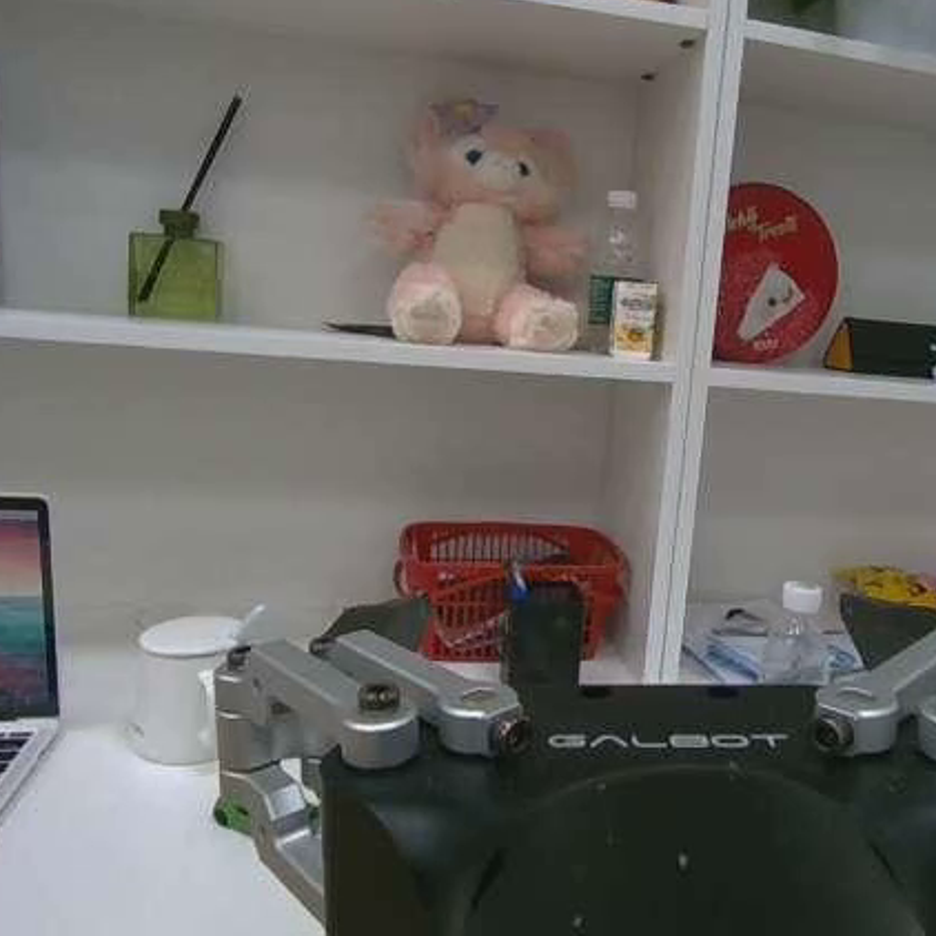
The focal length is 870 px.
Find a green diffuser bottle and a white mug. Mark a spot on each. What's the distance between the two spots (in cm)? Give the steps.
Green diffuser bottle: pixel (174, 265), depth: about 94.0 cm
White mug: pixel (178, 648), depth: about 69.0 cm
Gap across the image: about 37.1 cm
Depth gap = 94.0 - 69.0 = 25.0 cm
Distance = sqrt(gap across the image^2 + depth gap^2) = sqrt(37.1^2 + 25.0^2) = 44.7 cm
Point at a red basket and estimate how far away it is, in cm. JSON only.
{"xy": [440, 571], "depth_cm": 90.7}
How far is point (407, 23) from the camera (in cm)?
88.9
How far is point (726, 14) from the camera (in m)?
0.84
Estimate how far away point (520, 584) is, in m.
0.87
